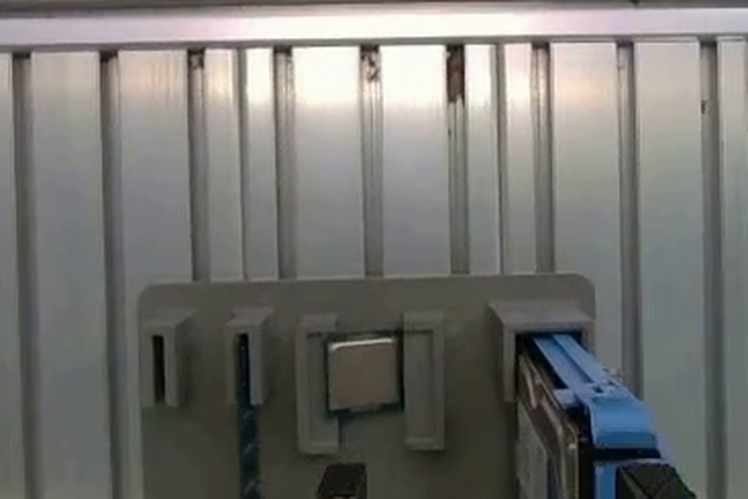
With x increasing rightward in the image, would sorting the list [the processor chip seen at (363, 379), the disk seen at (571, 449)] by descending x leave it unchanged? No
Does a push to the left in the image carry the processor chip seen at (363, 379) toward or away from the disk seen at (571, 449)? Away from
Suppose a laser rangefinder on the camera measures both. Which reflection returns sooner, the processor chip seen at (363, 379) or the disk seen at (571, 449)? The disk
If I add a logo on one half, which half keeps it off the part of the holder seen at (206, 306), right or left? Right
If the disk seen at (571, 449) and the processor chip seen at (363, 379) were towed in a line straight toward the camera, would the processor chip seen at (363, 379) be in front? No
